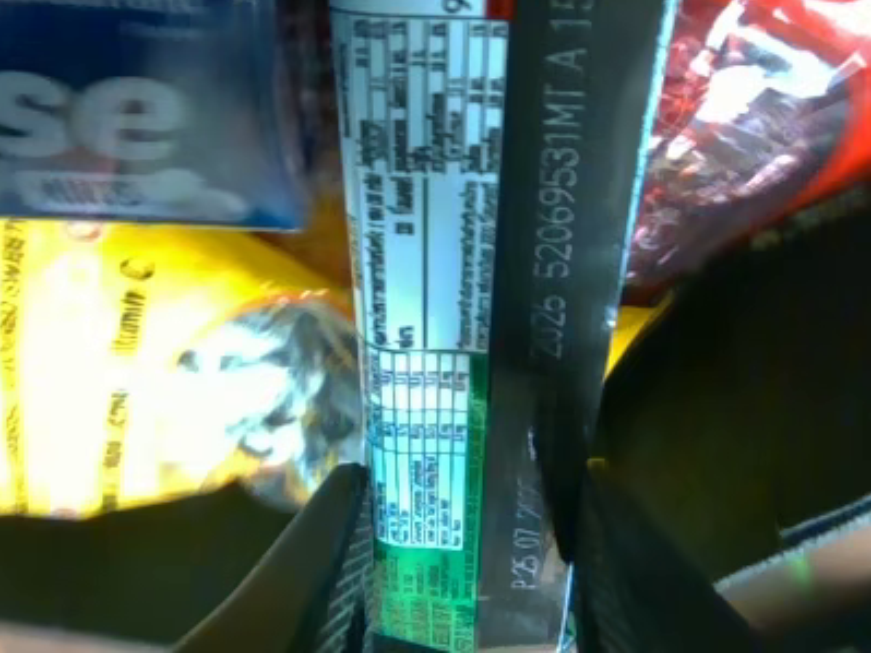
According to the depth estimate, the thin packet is 8 cm from the camera.
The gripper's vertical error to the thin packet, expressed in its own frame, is 3 cm up.
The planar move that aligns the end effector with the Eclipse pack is 4 cm left and 6 cm up.
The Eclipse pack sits 6 cm from the camera.
